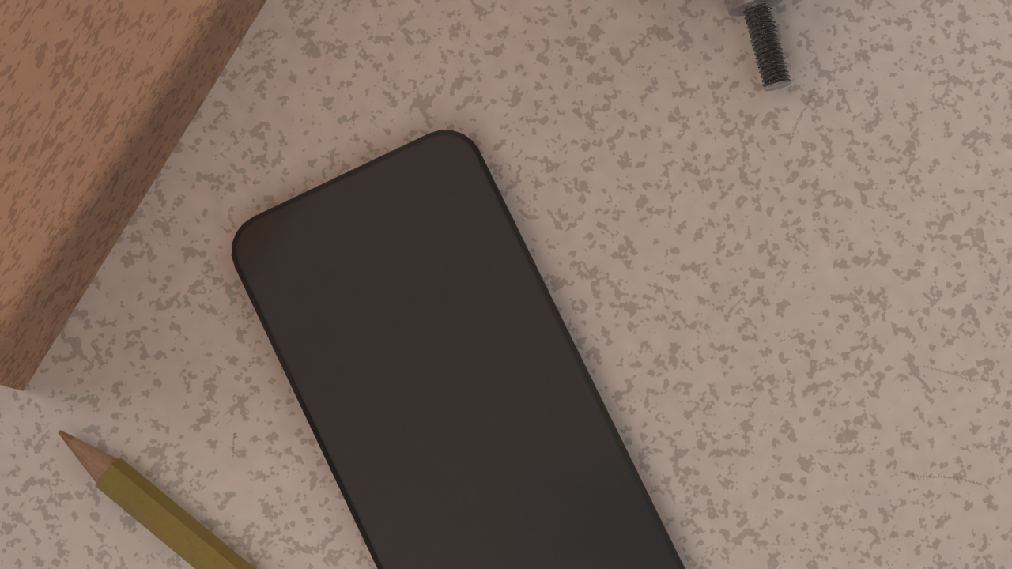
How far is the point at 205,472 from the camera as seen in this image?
511 millimetres

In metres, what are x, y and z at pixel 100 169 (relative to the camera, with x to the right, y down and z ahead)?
(-0.099, -0.028, 0.468)

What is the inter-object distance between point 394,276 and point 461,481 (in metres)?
0.057

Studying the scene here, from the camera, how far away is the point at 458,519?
50.2cm

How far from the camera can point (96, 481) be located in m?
0.504

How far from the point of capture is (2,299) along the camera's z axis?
0.452m

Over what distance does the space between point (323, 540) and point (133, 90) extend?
13.2 cm

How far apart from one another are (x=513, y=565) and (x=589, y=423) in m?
0.042

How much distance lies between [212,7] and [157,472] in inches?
4.91

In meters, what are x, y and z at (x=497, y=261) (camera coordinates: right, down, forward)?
(-0.002, -0.006, 0.510)

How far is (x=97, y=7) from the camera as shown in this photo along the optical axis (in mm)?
402

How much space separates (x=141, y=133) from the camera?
484 millimetres

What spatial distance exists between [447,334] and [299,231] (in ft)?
0.158

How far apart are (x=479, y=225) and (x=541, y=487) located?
7.1 centimetres

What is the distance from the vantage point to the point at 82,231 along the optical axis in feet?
1.583

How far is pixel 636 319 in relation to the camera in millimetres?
517

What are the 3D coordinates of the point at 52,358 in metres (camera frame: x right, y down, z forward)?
(-0.122, 0.020, 0.514)

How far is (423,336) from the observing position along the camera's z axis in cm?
50.7
